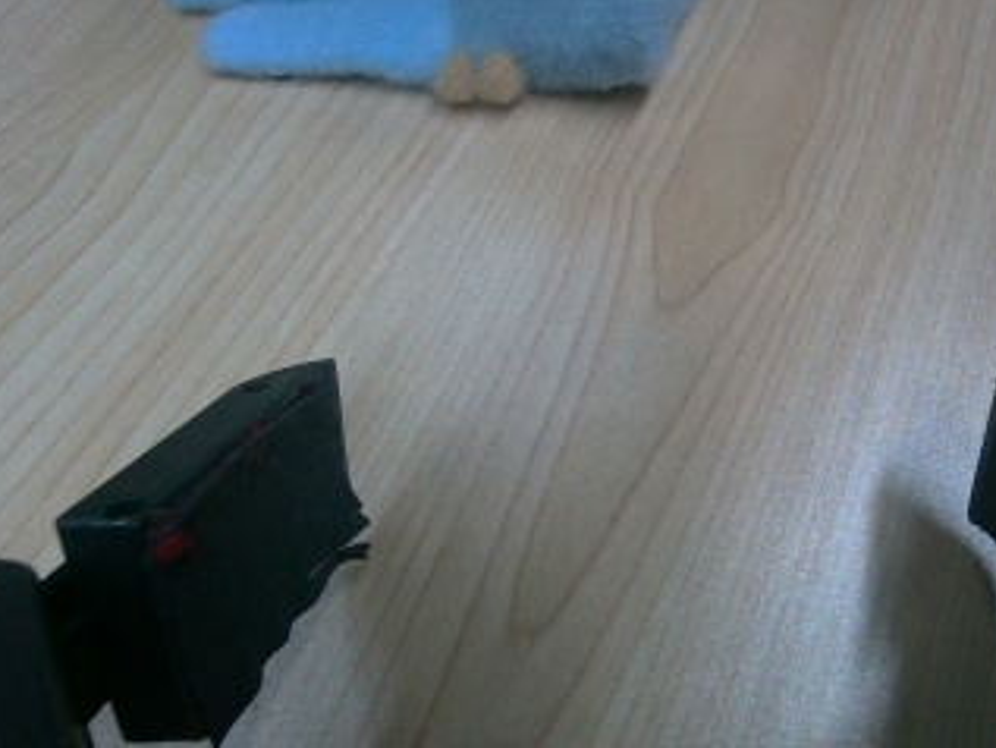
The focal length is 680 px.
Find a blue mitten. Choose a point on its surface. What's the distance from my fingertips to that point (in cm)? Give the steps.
Where the fingertips would meet: pixel (655, 416), depth ≈ 11.4 cm
Blue mitten: pixel (482, 48), depth ≈ 14.0 cm
Ahead = object depth - fingertip depth = 14.0 - 11.4 = 2.6 cm
Right of the fingertips ≈ -3.3 cm
Down from the fingertips ≈ -7.4 cm
Straight-line distance = √(ahead² + right² + down²) = √(2.6² + (-3.3)² + (-7.4)²) = 8.5 cm
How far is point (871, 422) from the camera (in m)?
0.108
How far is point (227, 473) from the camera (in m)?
0.063
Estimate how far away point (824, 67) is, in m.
0.149
